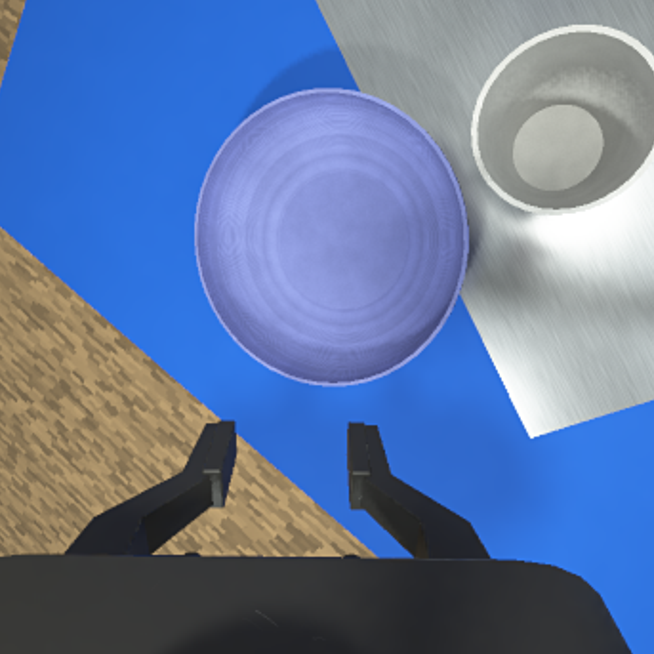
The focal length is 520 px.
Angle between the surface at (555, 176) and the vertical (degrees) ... 90
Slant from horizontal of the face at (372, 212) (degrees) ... 0
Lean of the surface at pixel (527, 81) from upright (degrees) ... 7
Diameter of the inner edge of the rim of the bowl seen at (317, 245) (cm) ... 21.0
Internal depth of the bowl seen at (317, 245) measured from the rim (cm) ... 4.9
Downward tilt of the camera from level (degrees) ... 65
